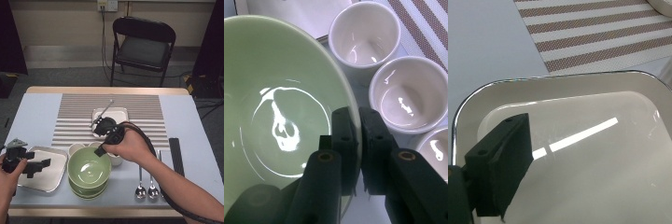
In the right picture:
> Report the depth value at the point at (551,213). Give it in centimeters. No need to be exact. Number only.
12
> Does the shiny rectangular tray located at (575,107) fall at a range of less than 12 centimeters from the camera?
No
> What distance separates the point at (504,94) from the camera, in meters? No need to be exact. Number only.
0.14
